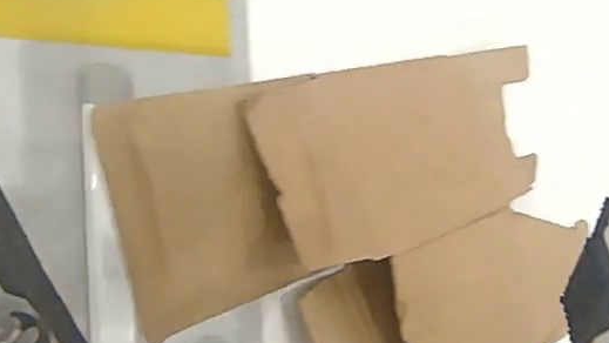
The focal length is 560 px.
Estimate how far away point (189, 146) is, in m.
0.195
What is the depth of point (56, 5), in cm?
75.4
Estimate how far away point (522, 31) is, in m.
0.306
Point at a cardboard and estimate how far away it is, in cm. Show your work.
Location: (381, 160)
Edges: (383, 64), (416, 245)
Apparent size = sqrt((416 - 383)^2 + (245 - 64)^2) = 184 px
Physical size ≈ 7.5 cm
Depth = focal length * physical size / apparent size = 560 * 7.5 / 184 = 22.8 cm
